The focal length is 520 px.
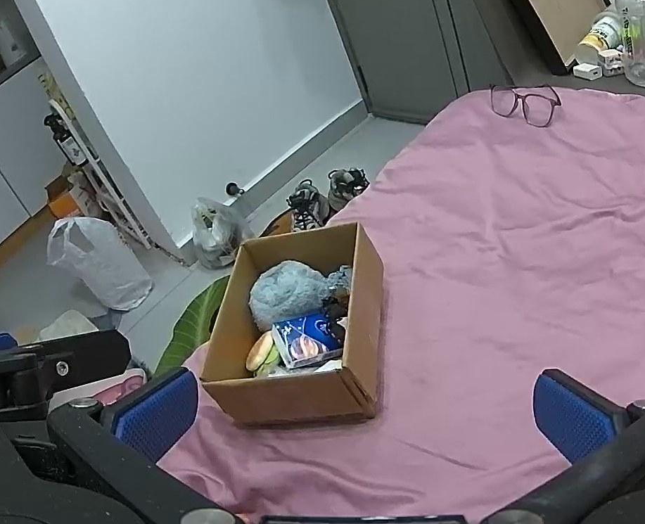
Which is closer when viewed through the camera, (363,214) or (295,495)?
(295,495)

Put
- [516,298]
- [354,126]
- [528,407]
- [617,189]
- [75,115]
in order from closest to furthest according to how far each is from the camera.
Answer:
[528,407] → [516,298] → [617,189] → [75,115] → [354,126]

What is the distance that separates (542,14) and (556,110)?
284 millimetres

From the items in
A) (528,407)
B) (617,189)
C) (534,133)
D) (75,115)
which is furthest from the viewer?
(75,115)

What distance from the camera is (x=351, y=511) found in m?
0.43

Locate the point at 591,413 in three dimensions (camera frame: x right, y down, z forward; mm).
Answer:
(55, 32, 96)

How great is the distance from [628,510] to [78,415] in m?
0.09

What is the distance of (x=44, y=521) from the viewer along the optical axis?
0.174ft

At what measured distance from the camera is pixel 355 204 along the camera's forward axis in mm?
770

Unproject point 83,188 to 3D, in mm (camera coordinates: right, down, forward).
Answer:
(-935, -279, 1888)

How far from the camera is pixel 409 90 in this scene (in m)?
1.77

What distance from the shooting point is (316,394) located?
47.7cm

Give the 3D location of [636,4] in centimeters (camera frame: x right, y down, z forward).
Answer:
(53.0, -44.1, 70.4)

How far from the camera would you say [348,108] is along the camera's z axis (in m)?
1.92

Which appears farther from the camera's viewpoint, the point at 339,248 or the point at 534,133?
the point at 534,133

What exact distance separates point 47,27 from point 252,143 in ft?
2.55

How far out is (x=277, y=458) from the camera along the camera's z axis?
1.664 ft

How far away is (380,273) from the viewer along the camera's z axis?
595 millimetres

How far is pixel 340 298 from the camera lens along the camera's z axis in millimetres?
588

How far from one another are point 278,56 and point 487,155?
114.3cm

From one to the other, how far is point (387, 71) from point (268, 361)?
58.41 inches

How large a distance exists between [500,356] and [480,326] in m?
0.05
